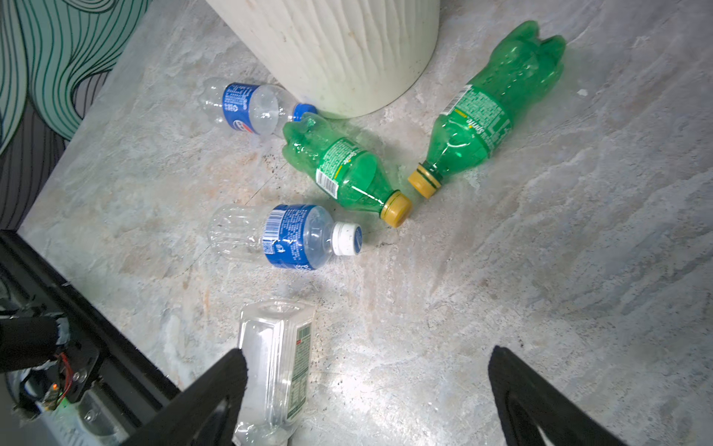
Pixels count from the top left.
Query: To stop the green bottle at <521, 73> from being pushed sideways into the blue-capped Pepsi bottle at <293, 234>, which side of the green bottle at <521, 73> should a stopper go on, left or right, as the camera sees it?
Result: left
Query: If the blue-capped Pepsi bottle at <293, 234> and the green bottle at <521, 73> are sorted by x with reverse=False, which ends up last, the blue-capped Pepsi bottle at <293, 234> or the green bottle at <521, 73>?
Result: the green bottle
